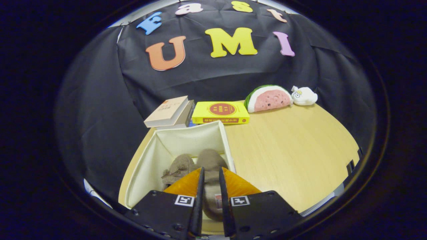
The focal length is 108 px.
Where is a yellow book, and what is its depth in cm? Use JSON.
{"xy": [220, 113], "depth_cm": 49.7}
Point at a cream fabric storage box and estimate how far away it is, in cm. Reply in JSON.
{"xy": [150, 160], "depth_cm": 21.6}
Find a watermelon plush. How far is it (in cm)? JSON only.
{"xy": [268, 98], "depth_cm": 50.2}
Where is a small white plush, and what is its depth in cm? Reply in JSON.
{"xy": [304, 96], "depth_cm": 47.3}
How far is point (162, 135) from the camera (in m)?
0.281
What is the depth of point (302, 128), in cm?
38.4
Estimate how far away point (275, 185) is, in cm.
20.4
